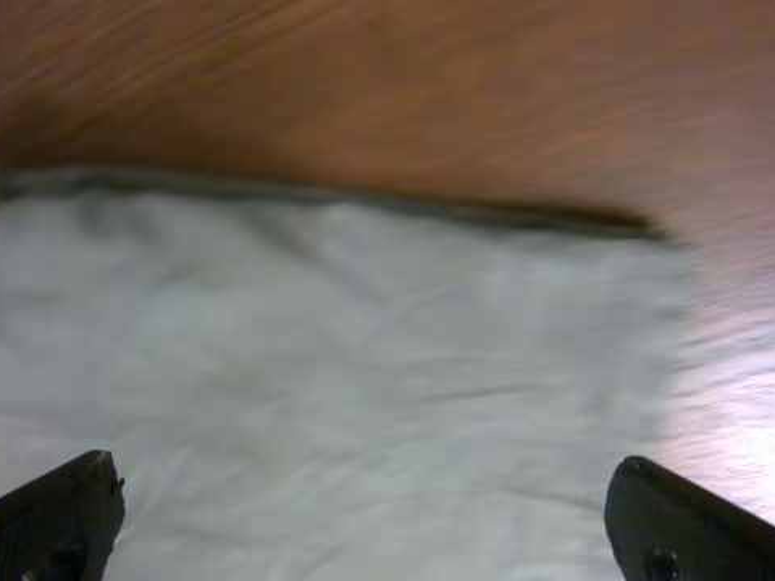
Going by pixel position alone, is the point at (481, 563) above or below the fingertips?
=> Below
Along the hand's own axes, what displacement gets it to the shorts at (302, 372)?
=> 0.026 m left / 0.051 m down / 0.112 m forward
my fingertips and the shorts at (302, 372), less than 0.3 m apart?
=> Yes
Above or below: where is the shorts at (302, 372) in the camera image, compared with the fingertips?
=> Above
